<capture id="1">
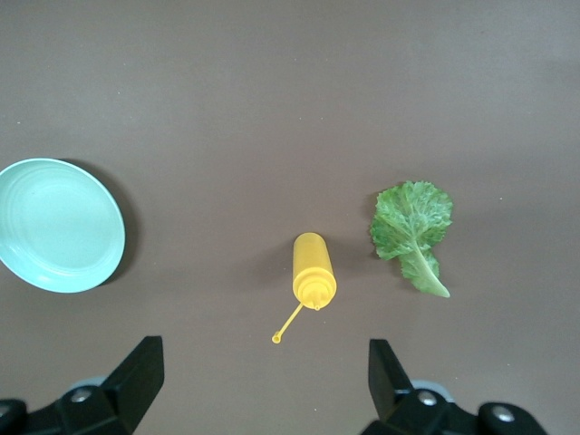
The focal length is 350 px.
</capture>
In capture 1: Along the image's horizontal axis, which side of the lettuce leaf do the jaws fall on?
left
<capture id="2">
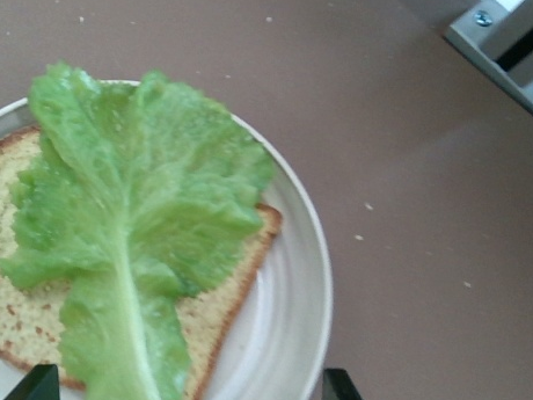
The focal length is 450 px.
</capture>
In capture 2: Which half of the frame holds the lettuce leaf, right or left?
left
